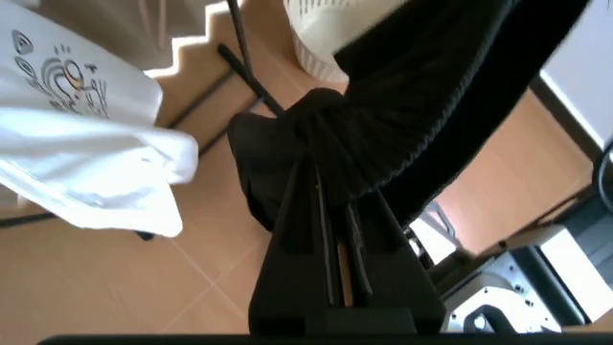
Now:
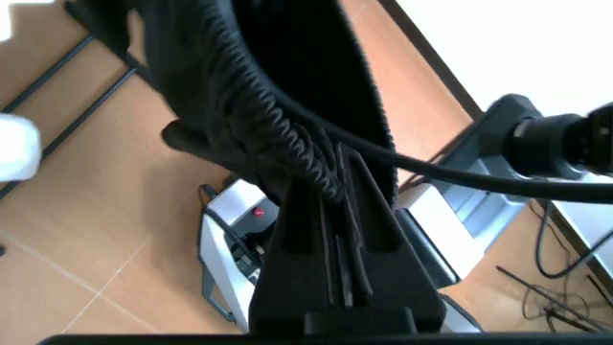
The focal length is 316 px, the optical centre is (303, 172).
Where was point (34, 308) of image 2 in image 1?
[166, 286]
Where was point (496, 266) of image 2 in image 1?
out of view
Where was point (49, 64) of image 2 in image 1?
[201, 92]
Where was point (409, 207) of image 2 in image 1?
[540, 245]
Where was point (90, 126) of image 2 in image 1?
[224, 143]
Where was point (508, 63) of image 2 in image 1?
out of view
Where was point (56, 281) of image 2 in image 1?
[184, 267]
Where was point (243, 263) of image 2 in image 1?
hidden
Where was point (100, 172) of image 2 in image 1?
[226, 181]
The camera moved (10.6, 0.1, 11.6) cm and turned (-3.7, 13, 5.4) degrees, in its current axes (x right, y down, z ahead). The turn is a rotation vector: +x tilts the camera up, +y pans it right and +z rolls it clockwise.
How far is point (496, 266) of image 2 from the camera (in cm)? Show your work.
Match in image 1: out of view, so can't triangulate
Depth by eye ≈ 167.8 cm
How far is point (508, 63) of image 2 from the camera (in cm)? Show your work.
Match in image 1: out of view, so can't triangulate
Depth by eye ≈ 123.9 cm
